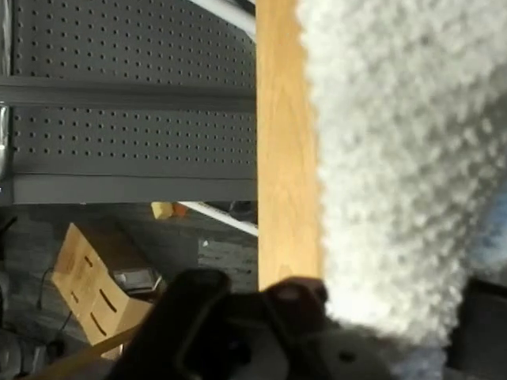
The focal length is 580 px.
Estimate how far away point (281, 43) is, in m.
0.546
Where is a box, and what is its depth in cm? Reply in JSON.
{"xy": [100, 268], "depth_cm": 214.6}
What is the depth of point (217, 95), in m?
1.127
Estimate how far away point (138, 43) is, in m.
1.031
